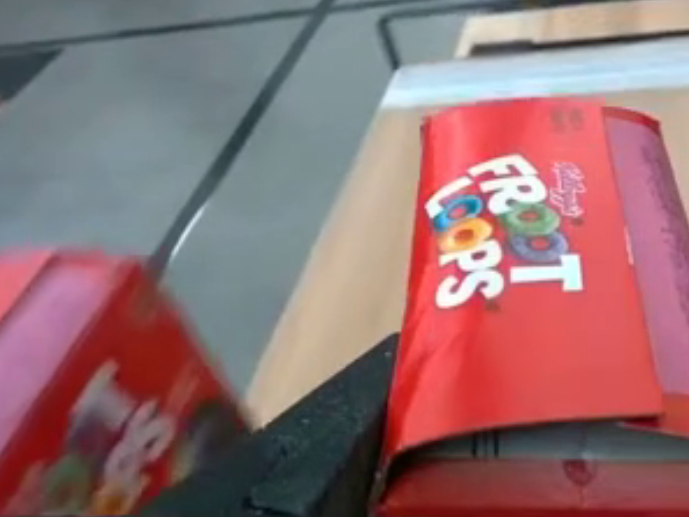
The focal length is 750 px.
the depth at the red cereal box seen at x=544, y=274?
=> 8.4 centimetres
Say how far pixel x=251, y=490 is from the red cereal box seen at x=544, y=274.
=> 3.9 centimetres
what depth is pixel x=154, y=367 at
=> 15.7 centimetres
What's the z-distance of pixel x=432, y=82 from the camera?
=> 41.3 centimetres
I need to know: is pixel x=251, y=490 nearer the camera than pixel x=117, y=179 is?
=> yes
Give the 3D distance separating pixel x=117, y=179 and pixel x=131, y=464.
=> 246.4 centimetres
What distance separates pixel x=28, y=186 from the camera?
=> 262.5 centimetres
